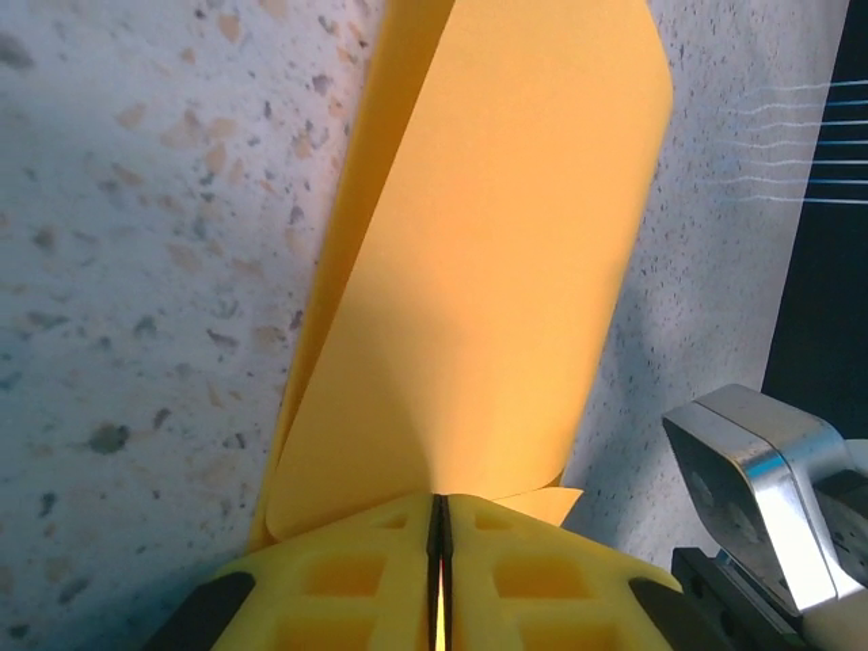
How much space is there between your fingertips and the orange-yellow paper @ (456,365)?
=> 27 mm.
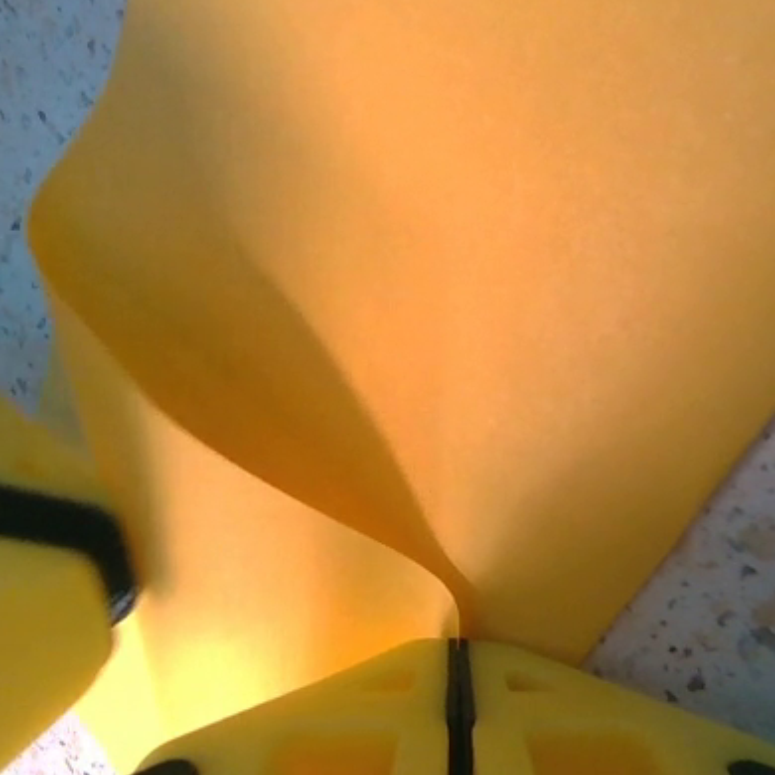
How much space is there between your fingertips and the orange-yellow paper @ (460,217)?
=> 54 mm.
